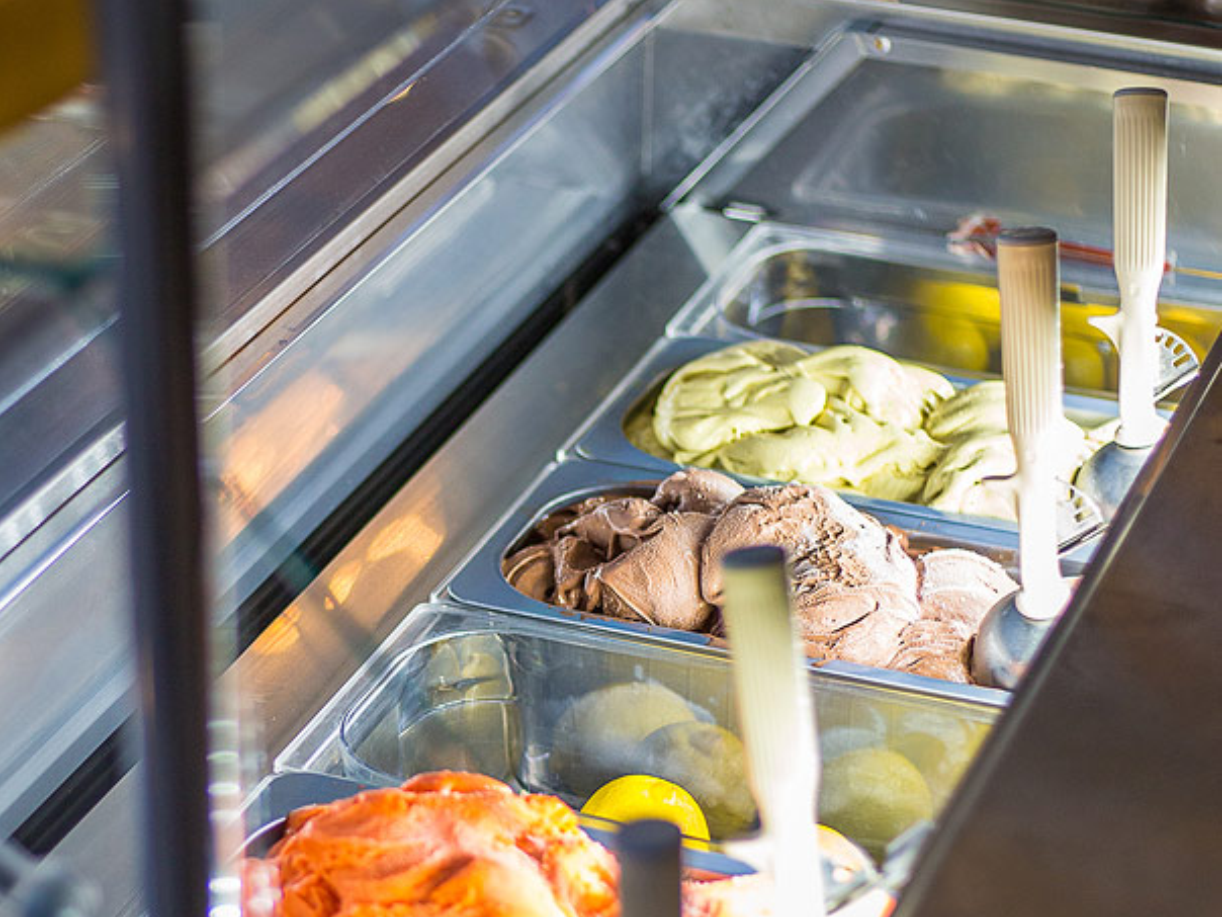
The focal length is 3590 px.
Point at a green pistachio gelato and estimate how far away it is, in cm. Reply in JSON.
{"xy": [844, 428], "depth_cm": 223.9}
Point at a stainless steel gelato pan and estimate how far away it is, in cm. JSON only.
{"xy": [630, 721], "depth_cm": 197.0}
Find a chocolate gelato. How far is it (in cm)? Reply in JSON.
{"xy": [816, 539], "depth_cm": 205.8}
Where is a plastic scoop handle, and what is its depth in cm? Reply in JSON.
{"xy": [783, 762], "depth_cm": 148.3}
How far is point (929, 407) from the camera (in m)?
2.304
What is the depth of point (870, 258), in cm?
243.8
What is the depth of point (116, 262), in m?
1.262
